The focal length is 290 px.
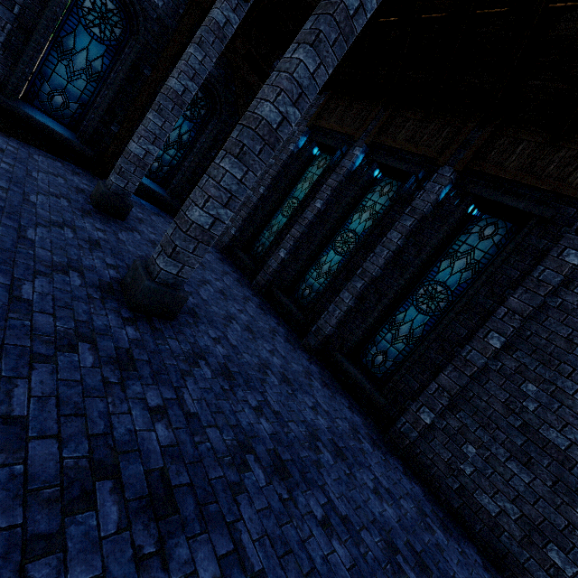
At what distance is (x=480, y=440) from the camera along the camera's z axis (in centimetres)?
516

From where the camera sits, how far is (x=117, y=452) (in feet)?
7.54

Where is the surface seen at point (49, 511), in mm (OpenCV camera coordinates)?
(-1442, 1339, 1738)

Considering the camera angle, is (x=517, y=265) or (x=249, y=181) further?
(x=517, y=265)

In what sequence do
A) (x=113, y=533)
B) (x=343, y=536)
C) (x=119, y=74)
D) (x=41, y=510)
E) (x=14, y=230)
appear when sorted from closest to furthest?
(x=41, y=510) → (x=113, y=533) → (x=343, y=536) → (x=14, y=230) → (x=119, y=74)

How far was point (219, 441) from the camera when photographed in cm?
308

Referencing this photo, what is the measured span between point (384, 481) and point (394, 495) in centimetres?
21

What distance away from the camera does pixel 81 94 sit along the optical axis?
849cm

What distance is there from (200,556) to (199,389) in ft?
5.68

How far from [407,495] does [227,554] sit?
12.2 feet

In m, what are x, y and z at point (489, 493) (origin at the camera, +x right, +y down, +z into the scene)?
(3.38, 3.45, 4.88)

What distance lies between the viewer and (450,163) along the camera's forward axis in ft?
23.0

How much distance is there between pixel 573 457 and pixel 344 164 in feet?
27.4

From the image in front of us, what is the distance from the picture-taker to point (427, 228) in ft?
23.4

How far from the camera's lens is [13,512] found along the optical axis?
164 centimetres

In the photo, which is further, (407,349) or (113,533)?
(407,349)

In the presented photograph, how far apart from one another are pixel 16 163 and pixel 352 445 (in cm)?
849

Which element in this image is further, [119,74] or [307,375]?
[119,74]

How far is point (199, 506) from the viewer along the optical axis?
2.35 metres

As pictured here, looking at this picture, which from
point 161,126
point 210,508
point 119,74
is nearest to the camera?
point 210,508

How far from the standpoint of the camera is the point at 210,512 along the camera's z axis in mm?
2367

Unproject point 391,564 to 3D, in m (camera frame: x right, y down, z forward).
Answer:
(1.12, 3.02, 3.16)

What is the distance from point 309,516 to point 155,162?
11.4 m
